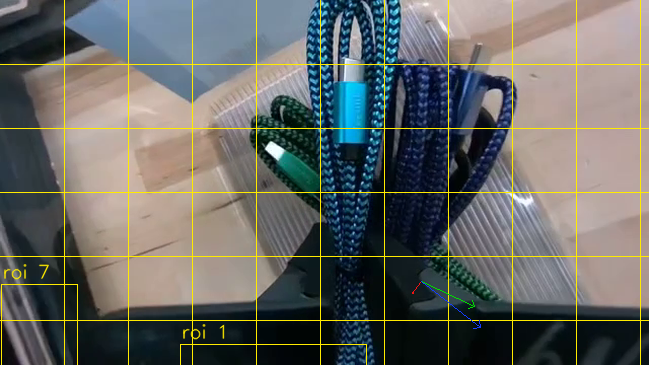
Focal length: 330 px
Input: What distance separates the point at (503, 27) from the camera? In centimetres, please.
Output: 15.1
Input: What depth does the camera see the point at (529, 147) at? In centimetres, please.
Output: 14.8
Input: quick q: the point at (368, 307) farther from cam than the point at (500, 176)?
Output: No.
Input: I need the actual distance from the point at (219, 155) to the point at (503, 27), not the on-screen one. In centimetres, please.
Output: 15.0
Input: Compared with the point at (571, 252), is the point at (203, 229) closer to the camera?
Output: No.
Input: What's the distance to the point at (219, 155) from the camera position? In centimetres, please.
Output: 17.0
